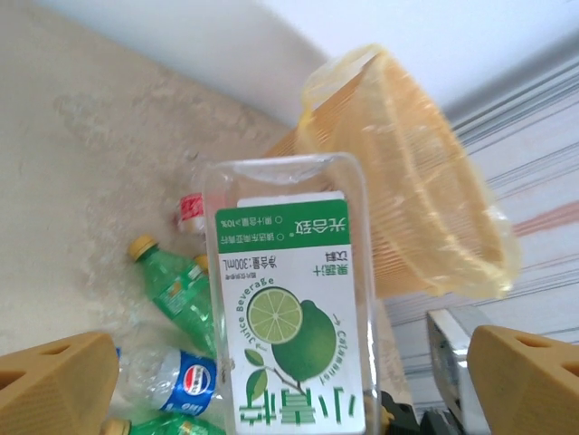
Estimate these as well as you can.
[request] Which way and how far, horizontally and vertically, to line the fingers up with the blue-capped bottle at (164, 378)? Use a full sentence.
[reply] Pointing the fingers straight at the blue-capped bottle at (164, 378) calls for a shift of 0.115 meters to the left and 0.207 meters down.
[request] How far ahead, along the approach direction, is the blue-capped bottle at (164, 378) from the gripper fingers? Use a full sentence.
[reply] The approach-axis offset between the TCP and the blue-capped bottle at (164, 378) is 0.156 meters.
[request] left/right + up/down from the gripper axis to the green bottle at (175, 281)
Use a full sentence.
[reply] To line the gripper up with the green bottle at (175, 281) in its own frame, it should move 0.120 meters to the left and 0.156 meters down.
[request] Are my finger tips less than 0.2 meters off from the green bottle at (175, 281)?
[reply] No
